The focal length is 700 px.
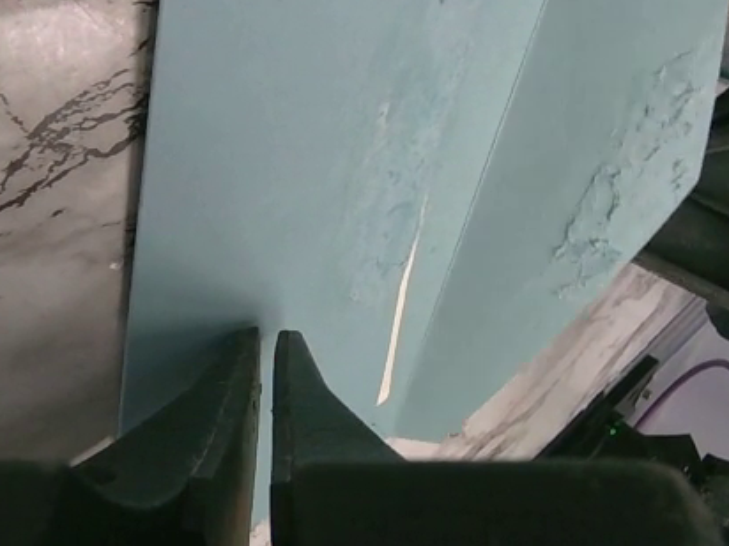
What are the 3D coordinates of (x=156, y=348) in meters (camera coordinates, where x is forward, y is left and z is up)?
(0.129, 0.039, -0.014)

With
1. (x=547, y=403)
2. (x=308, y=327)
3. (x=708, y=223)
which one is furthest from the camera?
(x=547, y=403)

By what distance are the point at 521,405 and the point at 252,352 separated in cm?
25.6

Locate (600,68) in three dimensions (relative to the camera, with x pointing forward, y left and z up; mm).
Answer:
(170, -56, 49)

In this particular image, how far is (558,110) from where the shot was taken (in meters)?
0.178

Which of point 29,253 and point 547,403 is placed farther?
point 547,403

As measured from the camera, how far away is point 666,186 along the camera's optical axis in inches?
7.17

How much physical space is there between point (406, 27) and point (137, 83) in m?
0.061

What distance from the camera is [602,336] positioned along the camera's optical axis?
42.4 centimetres

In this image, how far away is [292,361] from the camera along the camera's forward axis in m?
0.121

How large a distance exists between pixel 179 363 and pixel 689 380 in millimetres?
794

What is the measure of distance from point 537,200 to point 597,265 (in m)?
0.024

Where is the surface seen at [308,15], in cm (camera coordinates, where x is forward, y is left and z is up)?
(11.7, 1.0, 4.4)

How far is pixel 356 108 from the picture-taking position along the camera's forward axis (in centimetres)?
13.9

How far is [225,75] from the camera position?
109 mm

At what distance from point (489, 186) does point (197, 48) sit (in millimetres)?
108

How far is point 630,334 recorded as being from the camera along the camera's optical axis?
487mm

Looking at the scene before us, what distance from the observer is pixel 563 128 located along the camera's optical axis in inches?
7.04

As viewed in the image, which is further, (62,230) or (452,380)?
(452,380)

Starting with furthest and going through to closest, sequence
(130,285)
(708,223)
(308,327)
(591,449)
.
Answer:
(591,449) → (708,223) → (308,327) → (130,285)

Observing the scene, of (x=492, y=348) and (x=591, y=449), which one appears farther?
(x=591, y=449)

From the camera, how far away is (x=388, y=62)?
0.456 feet

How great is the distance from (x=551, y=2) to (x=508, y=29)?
0.014 m
